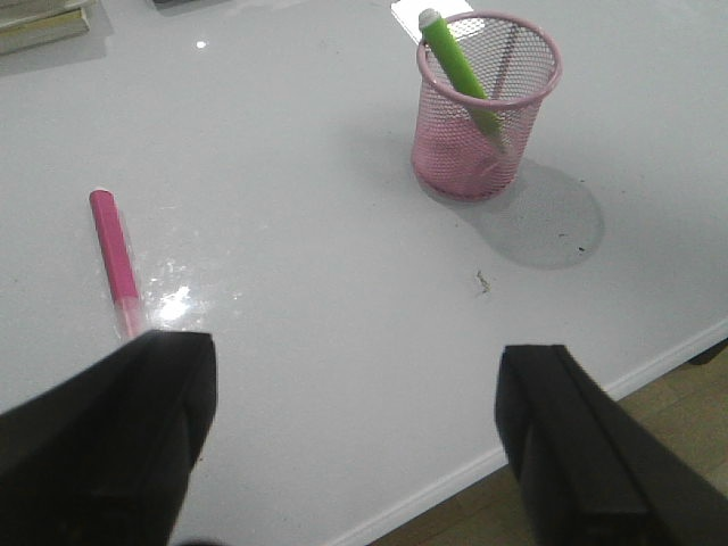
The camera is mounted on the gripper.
How far back from the lens is the point at (662, 352), in inches? No need to be exact.
Answer:
The point at (662, 352) sits about 14 inches away.
Distance of the point at (142, 404) from the lens, in inches? No need to be exact.
Answer:
Estimated at 3 inches.
Of the point at (395, 47) and the point at (604, 282), is the latter farther from the camera?
Answer:
No
